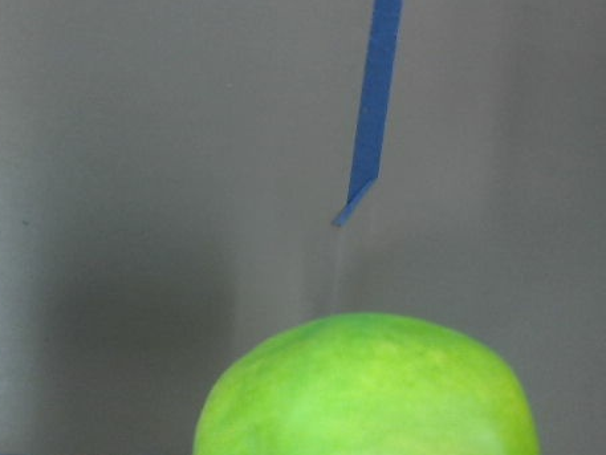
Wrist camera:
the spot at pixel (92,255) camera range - 22 cm.
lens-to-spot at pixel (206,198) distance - 22 cm.
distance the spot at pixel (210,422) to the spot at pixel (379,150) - 11 cm.
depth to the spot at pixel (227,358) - 22 cm.
